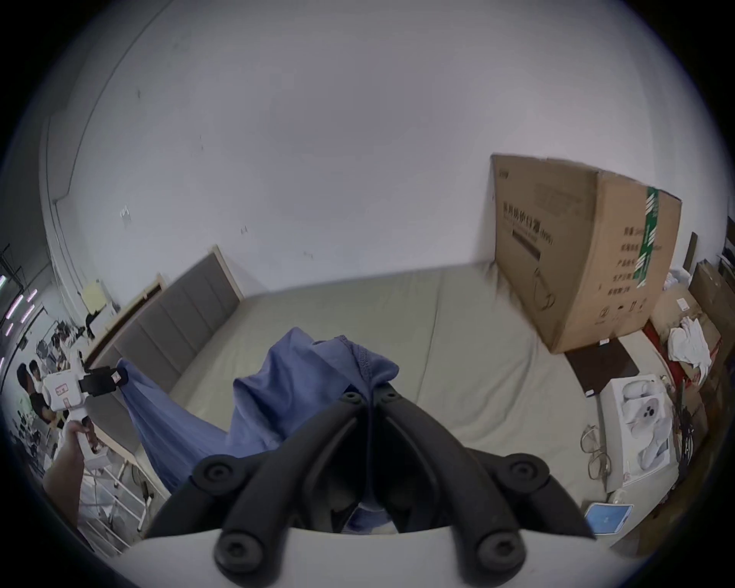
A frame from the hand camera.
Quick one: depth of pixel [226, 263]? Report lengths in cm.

117.8 cm

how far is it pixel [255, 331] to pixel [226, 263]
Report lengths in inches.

23.0 in

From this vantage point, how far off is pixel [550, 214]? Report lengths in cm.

42.1 cm

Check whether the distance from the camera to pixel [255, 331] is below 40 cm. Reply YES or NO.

NO

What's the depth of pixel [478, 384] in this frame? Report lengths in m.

0.481 m

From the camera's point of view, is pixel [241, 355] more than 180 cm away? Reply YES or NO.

NO

